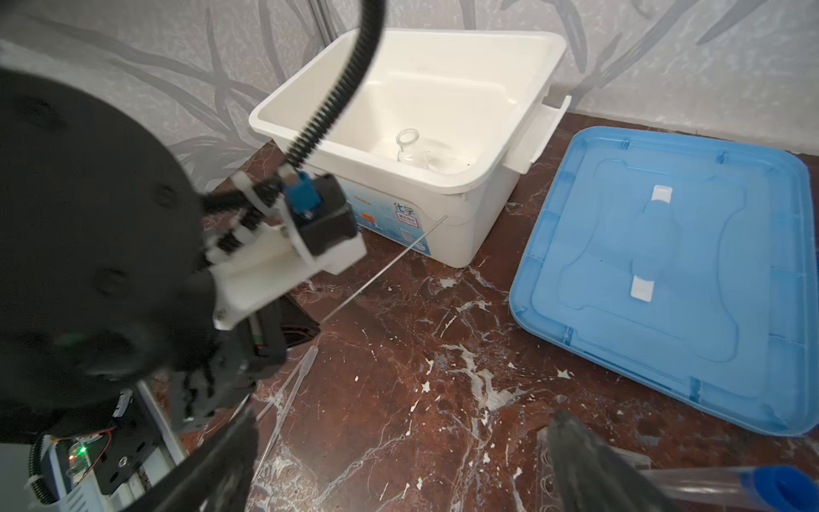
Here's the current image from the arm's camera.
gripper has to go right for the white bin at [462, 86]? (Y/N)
Y
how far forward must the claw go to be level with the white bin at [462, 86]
0.40 meters
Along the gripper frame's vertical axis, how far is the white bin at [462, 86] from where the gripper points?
up by 0.11 meters
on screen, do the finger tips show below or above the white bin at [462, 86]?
below
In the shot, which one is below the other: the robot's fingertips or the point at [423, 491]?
the point at [423, 491]
